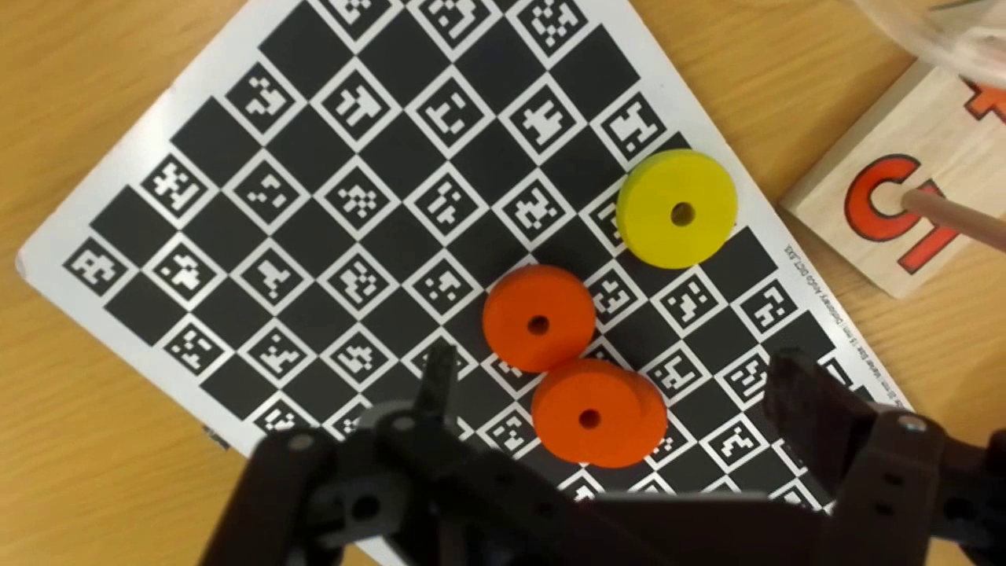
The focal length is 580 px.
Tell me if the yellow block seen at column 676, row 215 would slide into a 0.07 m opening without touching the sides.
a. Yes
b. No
a
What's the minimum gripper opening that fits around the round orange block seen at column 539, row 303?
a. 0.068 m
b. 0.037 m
b
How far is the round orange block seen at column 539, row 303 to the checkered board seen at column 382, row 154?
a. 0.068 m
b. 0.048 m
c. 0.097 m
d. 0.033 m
a
